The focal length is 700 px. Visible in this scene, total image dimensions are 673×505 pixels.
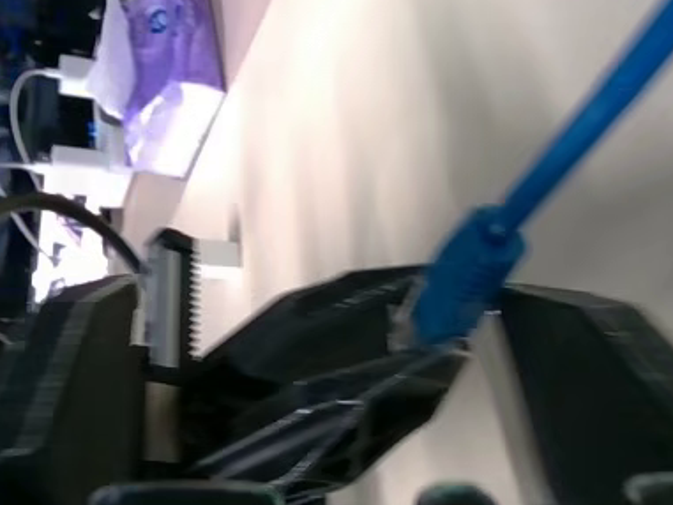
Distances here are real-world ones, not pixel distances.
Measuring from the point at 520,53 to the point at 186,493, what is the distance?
17.2 cm

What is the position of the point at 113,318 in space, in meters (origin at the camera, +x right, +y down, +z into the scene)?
(-0.036, 0.011, 0.109)

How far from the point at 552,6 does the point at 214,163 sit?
29.2cm

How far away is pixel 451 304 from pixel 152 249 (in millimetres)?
100

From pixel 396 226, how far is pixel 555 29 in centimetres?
8.6

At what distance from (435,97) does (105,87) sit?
28.0cm

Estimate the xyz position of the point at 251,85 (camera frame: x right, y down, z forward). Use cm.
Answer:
(-4.8, -9.4, 39.6)

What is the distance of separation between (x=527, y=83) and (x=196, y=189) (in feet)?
1.046

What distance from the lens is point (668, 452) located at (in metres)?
0.068

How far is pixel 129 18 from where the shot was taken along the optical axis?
459mm

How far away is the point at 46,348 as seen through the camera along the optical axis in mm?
73

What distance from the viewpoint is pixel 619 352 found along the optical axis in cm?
7.6

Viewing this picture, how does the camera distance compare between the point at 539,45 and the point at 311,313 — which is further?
the point at 539,45

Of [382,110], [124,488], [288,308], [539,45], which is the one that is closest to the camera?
[124,488]

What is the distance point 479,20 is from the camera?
217 mm

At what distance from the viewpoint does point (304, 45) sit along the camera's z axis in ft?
1.091

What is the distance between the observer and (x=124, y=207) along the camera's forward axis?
2.252 ft

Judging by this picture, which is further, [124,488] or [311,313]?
[311,313]

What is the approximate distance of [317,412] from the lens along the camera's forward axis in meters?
0.108

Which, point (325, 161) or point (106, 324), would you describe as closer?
point (106, 324)

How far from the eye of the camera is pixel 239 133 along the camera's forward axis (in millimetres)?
410

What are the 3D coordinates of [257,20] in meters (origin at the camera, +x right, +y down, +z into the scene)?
(-0.046, -0.131, 0.398)

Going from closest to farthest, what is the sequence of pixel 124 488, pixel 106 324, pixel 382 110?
pixel 124 488 < pixel 106 324 < pixel 382 110
